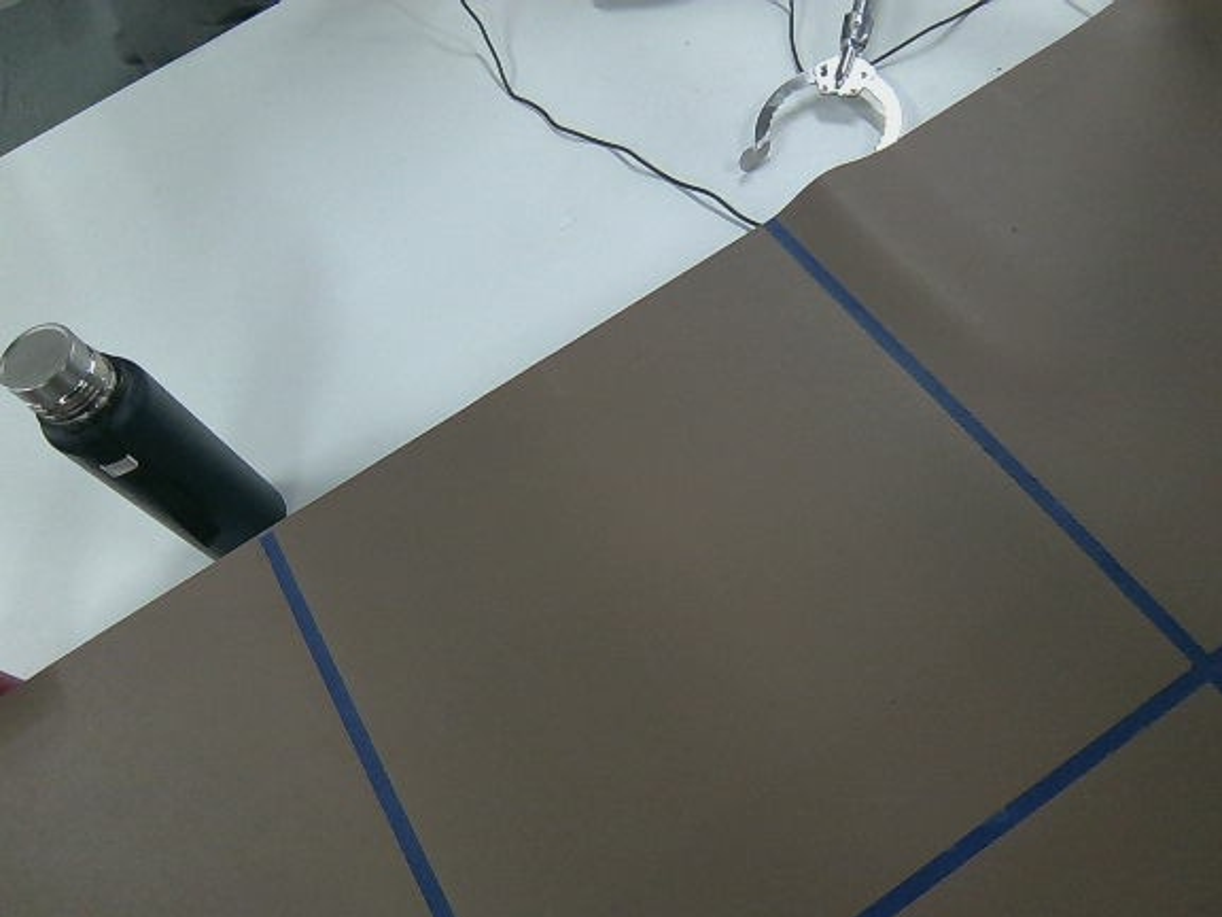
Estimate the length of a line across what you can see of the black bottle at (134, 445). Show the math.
True span ≈ 6.9 cm
Opposite edges: (104, 482), (174, 397)
Span in pixels = sqrt((174 - 104)^2 + (482 - 397)^2) = 110 px
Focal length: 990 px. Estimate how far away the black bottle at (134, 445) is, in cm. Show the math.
Depth = focal length * true span / span in pixels = 990 * 6.9 / 110 = 62.1 cm
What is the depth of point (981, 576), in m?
0.551
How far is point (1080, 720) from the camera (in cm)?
50.7
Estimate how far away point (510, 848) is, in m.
0.525
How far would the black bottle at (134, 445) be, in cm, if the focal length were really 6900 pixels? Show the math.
Depth = focal length * true span / span in pixels = 6900 * 6.9 / 110 = 432.8 cm
